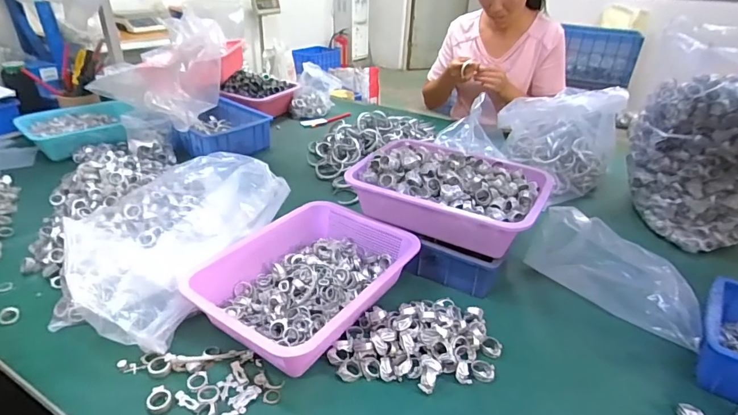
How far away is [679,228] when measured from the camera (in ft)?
2.612

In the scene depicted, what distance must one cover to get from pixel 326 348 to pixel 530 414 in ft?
0.836

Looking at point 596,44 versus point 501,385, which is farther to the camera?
point 596,44

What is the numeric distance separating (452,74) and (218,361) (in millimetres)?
978

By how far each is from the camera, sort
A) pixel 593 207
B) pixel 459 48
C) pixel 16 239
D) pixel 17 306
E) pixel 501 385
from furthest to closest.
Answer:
pixel 459 48 > pixel 593 207 > pixel 16 239 > pixel 17 306 > pixel 501 385

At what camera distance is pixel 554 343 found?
0.580 metres

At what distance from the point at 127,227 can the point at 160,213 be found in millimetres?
49

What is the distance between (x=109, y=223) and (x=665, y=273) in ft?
2.710

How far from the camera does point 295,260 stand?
670 millimetres

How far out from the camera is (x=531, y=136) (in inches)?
43.70

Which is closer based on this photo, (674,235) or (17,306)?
(17,306)

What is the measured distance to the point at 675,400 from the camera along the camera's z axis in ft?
1.675

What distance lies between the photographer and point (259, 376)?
0.518 meters

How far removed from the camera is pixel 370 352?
0.539 m

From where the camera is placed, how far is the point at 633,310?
621 millimetres

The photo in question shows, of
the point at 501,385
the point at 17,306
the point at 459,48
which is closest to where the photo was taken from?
the point at 501,385

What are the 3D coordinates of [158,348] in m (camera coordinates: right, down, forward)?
(-0.257, 0.172, 0.519)

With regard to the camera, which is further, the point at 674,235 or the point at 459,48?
the point at 459,48

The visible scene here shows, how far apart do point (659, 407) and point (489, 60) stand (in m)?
1.040

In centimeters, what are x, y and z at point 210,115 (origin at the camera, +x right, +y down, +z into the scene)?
(-45.8, -26.6, 122.4)

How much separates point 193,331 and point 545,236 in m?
0.571

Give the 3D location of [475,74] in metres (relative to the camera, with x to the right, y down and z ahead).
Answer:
(0.305, -0.382, 1.216)

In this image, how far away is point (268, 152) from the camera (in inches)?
44.84
